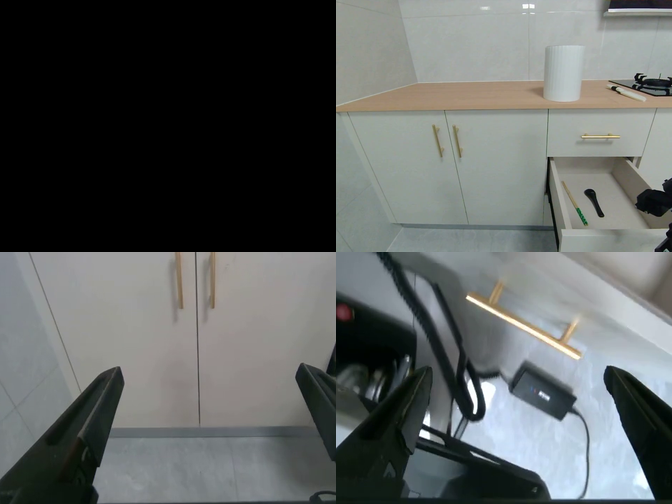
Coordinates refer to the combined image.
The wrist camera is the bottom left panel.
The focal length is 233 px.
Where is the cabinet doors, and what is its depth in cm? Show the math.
Location: (194, 337)
Endpoints: (62, 340), (197, 338)
Size in the image = √((197 - 62)² + (340 - 338)²) = 135 px
Physical size ≈ 39.2 cm
Distance = focal length · physical size / size in the image = 233 · 39.2 / 135 = 67.7 cm
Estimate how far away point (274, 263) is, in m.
0.567
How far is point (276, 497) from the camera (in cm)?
78.9
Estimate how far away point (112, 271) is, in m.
0.573
